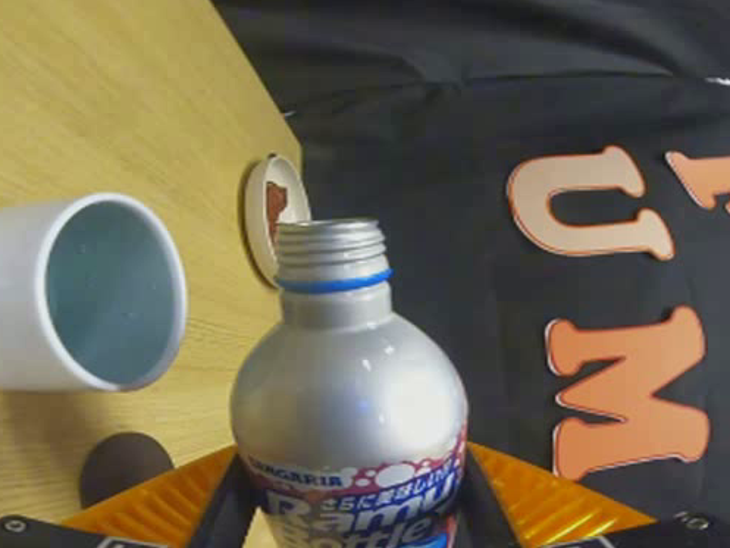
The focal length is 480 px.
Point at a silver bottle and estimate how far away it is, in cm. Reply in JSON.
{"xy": [348, 407], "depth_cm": 10.2}
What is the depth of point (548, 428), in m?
0.665
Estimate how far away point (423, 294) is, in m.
0.772
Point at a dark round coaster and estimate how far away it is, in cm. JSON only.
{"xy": [127, 462], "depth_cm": 24.4}
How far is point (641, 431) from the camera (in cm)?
61.9
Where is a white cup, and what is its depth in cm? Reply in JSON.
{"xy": [34, 290], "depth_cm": 8.7}
